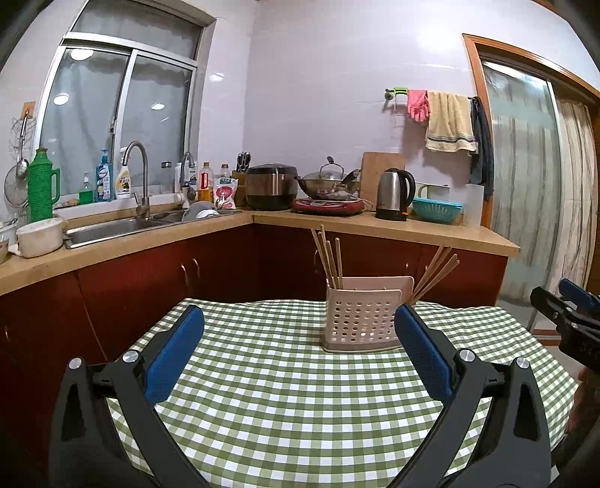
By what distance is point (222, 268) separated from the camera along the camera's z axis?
908 millimetres

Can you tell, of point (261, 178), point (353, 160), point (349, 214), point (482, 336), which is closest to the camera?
point (482, 336)

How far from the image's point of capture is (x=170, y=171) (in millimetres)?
1294

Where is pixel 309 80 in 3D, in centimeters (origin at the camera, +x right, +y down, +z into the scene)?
(6.6, -113.6, 133.7)

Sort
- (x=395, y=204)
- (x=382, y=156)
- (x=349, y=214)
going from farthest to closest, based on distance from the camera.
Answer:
(x=382, y=156) > (x=349, y=214) > (x=395, y=204)

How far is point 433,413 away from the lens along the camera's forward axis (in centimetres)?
24.8

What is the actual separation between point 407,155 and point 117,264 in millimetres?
1445

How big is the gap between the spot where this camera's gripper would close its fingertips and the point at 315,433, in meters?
0.26

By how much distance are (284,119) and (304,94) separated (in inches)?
9.45

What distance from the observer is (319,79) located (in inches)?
51.23

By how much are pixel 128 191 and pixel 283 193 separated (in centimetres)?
86.8

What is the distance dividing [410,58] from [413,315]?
163.1cm

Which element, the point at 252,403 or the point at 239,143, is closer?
the point at 252,403

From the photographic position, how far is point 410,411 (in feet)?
0.87

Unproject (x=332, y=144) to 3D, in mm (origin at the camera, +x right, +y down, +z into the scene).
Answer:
(204, -627, 1378)

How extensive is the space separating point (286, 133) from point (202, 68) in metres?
0.83

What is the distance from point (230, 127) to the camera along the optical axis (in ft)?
5.07

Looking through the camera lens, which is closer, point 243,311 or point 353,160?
point 243,311

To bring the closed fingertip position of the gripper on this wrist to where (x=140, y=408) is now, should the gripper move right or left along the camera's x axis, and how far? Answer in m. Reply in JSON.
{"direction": "left", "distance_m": 0.048}

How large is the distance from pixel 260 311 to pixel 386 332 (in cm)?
32.6

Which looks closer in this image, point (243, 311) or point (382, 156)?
point (243, 311)

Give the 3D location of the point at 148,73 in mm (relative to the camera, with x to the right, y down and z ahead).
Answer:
(-1020, -1140, 981)

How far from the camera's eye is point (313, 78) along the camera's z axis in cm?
132.0

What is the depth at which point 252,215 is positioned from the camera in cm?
104.1

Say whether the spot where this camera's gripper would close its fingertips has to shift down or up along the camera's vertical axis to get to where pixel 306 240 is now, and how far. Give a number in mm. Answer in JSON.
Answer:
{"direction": "up", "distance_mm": 43}

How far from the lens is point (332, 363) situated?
15.90 inches

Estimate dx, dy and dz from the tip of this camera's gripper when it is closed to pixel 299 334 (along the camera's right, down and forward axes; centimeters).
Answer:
(-0.1, 17.3, 36.6)
